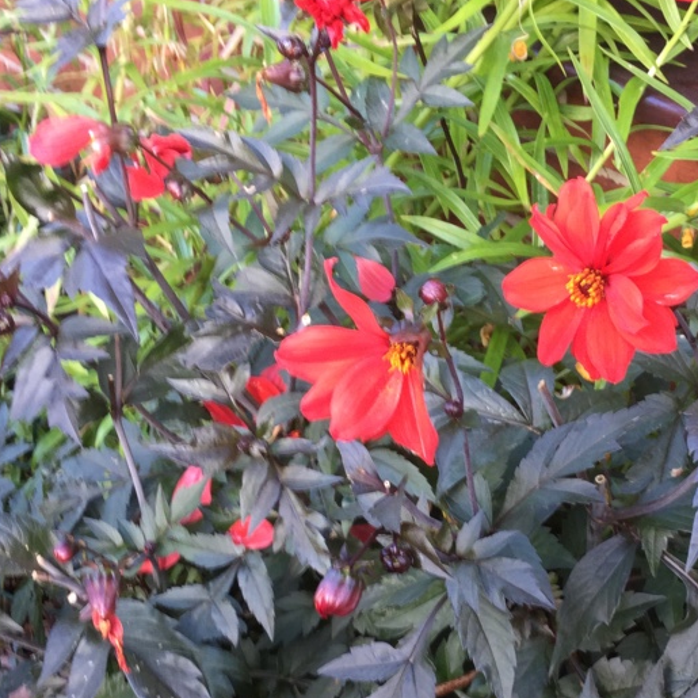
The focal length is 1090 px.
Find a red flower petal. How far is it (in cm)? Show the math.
Position in the image: (64, 138)
Edge pixels: (29, 152), (103, 124)
Apparent size = √((103 − 29)² + (152 − 124)²) = 79 px
Actual size ≈ 4.2 cm
Distance from the camera = focal length × actual size ÷ apparent size = 1090 × 4.2 ÷ 79 = 57.9 cm
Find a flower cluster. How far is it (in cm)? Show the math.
Position in the image: (601, 282)
Edge pixels: (568, 182), (625, 374)
Apparent size = √((625 − 568)² + (374 − 182)²) = 200 px
Actual size ≈ 10.1 cm
Distance from the camera = focal length × actual size ÷ apparent size = 1090 × 10.1 ÷ 200 = 55.0 cm
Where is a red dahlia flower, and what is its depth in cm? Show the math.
Position in the image: (363, 377)
Edge pixels: (312, 325), (434, 461)
Apparent size = √((434 − 312)² + (461 − 325)²) = 183 px
Actual size ≈ 8.6 cm
Distance from the camera = focal length × actual size ÷ apparent size = 1090 × 8.6 ÷ 183 = 51.2 cm
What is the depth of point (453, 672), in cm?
67.1
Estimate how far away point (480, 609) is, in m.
0.569
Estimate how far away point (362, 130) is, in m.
0.706
